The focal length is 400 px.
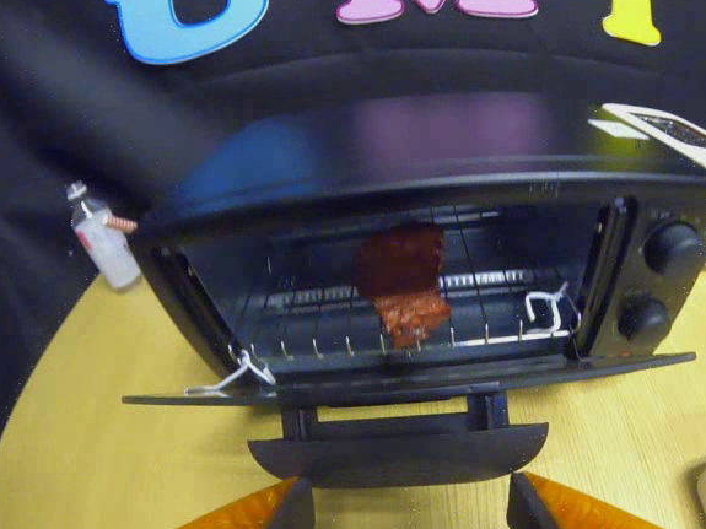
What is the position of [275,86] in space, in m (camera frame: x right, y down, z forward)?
(-0.152, -0.385, 0.677)

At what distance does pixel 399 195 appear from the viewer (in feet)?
0.459

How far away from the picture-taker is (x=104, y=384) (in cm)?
35.4

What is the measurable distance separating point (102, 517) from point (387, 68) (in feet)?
2.692

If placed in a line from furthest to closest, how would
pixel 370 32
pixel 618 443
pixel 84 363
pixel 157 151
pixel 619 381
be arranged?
pixel 157 151, pixel 370 32, pixel 84 363, pixel 619 381, pixel 618 443

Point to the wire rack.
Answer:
(391,336)

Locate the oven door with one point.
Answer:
[409, 382]

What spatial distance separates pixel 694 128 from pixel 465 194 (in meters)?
0.422

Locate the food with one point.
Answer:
(405,289)

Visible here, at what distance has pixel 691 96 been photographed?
61.6 centimetres

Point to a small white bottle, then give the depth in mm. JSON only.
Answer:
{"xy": [106, 242], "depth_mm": 508}

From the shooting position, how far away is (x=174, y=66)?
63.3 cm

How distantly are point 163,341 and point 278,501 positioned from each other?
0.330 metres

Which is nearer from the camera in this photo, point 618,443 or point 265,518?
point 265,518

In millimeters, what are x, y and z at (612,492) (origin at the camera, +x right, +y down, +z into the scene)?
(156, 155, 168)

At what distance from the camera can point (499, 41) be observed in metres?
0.611

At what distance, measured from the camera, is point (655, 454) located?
0.590ft

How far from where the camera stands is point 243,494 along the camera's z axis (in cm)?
22.5

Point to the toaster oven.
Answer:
[452, 232]

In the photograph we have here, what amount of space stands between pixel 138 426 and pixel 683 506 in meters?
0.432

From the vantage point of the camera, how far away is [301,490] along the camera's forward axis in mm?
126

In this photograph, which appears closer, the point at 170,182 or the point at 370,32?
the point at 370,32
